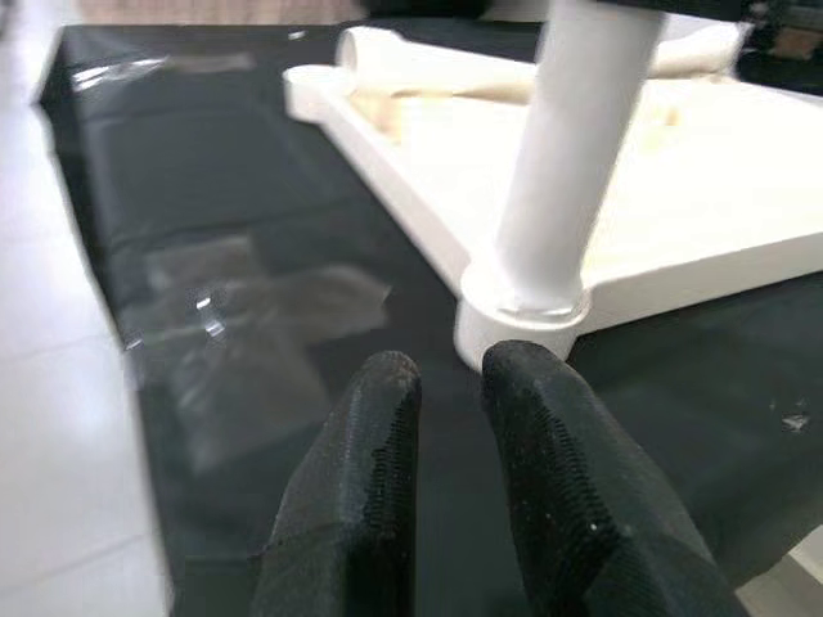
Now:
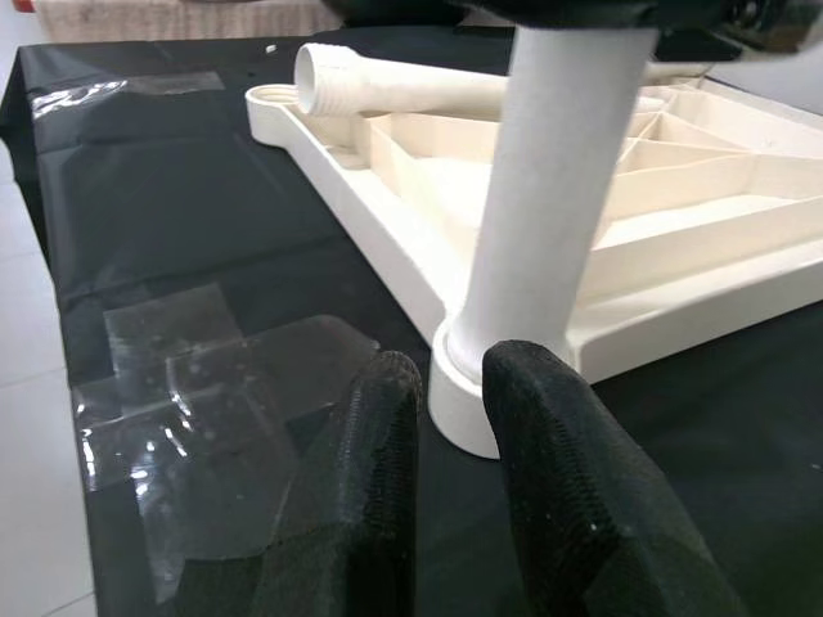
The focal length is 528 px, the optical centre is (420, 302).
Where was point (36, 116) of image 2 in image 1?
[79, 89]
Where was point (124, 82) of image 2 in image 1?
[161, 61]
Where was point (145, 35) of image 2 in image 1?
[177, 19]
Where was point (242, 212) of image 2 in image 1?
[269, 176]
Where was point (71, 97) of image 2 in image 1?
[112, 72]
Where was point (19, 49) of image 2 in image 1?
[63, 29]
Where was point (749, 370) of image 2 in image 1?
[728, 325]
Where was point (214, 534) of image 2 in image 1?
[242, 427]
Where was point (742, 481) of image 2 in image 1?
[711, 413]
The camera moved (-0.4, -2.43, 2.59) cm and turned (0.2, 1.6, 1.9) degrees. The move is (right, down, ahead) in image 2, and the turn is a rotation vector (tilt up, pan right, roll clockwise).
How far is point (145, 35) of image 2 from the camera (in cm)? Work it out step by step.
Match in image 1: (177, 19)
Lens distortion: small
With the camera's turn undone = (177, 19) rotated by (-0.2, -1.6, -1.9) degrees = (150, 26)
Shift in y = 26 − 35 = -9 px, too small to triangulate
Depth by eye ≈ 90.2 cm
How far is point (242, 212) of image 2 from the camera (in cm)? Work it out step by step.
Match in image 1: (269, 176)
Lens distortion: small
With the camera's turn undone = (269, 176) rotated by (-0.2, -1.6, -1.9) degrees = (249, 182)
Shift in y = 182 − 212 = -30 px
Pixels from centre = 182 − 302 = -120 px
Depth = (focal length × move down − pixels from centre × move ahead) ÷ shift = (528 × (-2.43) − (-120) × 2.59) ÷ (-30) = (-1283.04 − (-310.8)) ÷ (-30) = -972.24 ÷ (-30) = 32.4 cm
